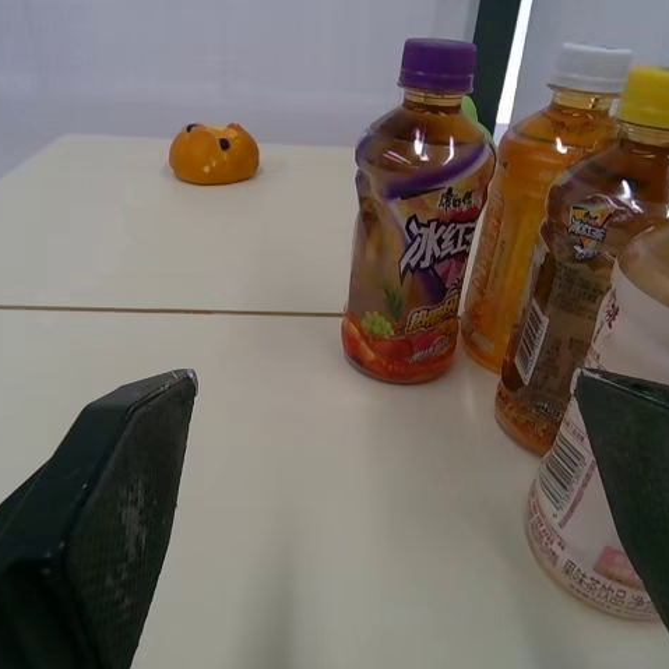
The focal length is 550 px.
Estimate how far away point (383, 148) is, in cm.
22.7
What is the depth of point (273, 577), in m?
0.185
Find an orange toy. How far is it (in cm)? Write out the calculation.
Position in the image: (212, 152)
Edge pixels: (168, 154), (259, 154)
Size in the image = 259 - 168 = 91 px
Physical size ≈ 8.4 cm
Distance = focal length * physical size / size in the image = 550 * 8.4 / 91 = 50.8 cm
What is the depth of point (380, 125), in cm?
23.2
